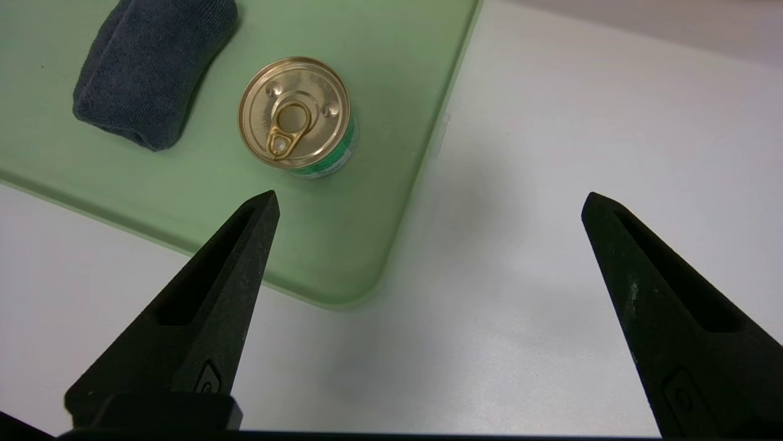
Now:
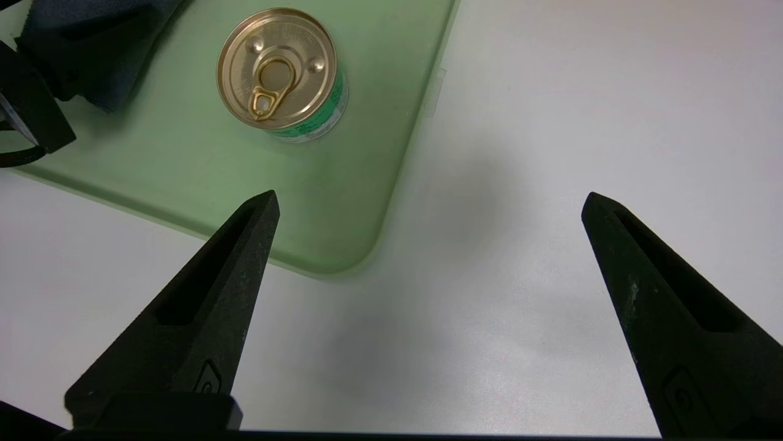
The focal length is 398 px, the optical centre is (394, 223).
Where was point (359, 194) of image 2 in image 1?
[367, 228]
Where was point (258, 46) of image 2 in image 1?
[277, 91]
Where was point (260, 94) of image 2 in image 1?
[278, 135]
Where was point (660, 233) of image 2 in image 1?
hidden
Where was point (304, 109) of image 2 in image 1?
[319, 150]
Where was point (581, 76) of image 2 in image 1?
[576, 123]
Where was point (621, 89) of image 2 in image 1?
[614, 137]
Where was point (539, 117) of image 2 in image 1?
[537, 160]
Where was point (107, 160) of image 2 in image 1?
[129, 189]
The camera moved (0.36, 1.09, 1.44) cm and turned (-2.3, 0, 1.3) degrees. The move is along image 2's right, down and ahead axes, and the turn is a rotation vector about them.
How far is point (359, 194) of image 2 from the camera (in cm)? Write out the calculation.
Same point in image 1: (367, 228)
Lens distortion: small
Corrected for the turn = (367, 228) rotated by (2.3, 0, -1.3) degrees = (367, 213)
Parallax in y = 213 − 194 = 19 px
Pixels from centre = 213 − 223 = -10 px
Depth = (focal length × move down − pixels from centre × move ahead) / parallax = (398 × 1.09 − (-10) × 1.44) / 19 = (433.82 − (-14.4)) / 19 = 448.22 / 19 = 23.6 cm
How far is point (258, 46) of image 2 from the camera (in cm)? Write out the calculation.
Same point in image 1: (277, 91)
Lens distortion: small
Corrected for the turn = (277, 91) rotated by (2.3, 0, -1.3) degrees = (272, 76)
Parallax in y = 76 − 46 = 30 px
Pixels from centre = 76 − 223 = -147 px
Depth = (focal length × move down − pixels from centre × move ahead) / parallax = (398 × 1.09 − (-147) × 1.44) / 30 = (433.82 − (-211.68)) / 30 = 645.5 / 30 = 21.5 cm
